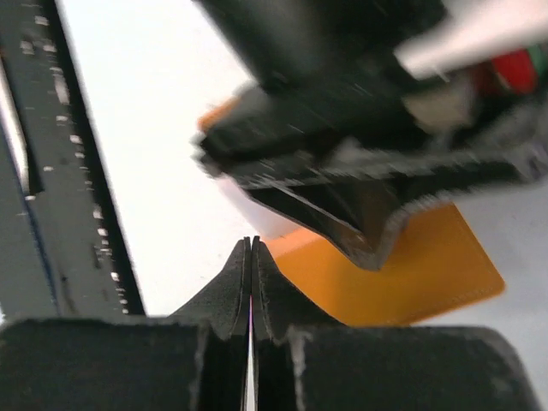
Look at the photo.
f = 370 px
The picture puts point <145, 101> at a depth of 232 millimetres.
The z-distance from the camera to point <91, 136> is 246 millimetres.
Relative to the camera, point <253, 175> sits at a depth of 124 millimetres.
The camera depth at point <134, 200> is 247 millimetres.
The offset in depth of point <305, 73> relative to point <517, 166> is 22 millimetres.
